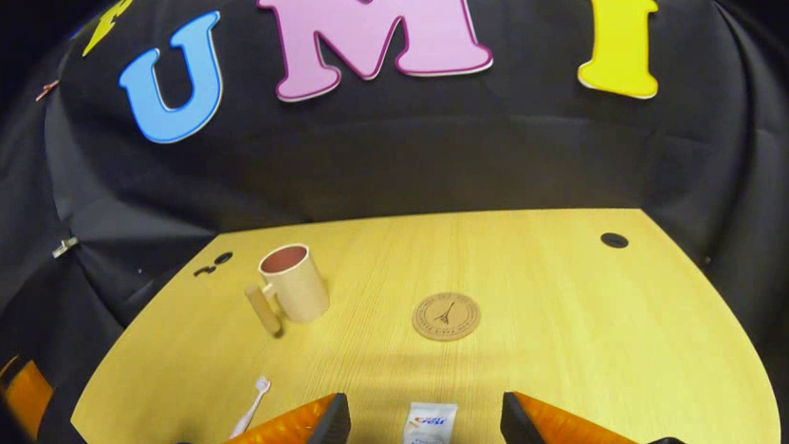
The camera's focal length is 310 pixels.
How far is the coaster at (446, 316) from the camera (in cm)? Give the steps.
Real size ≈ 8.7 cm
Edges: (412, 316), (479, 316)
Size in pixels = 479 − 412 = 67 px
Depth = focal length × real size / size in pixels = 310 × 8.7 / 67 = 40.3 cm
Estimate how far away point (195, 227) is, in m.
0.681
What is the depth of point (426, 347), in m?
0.354
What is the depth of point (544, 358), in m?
0.311
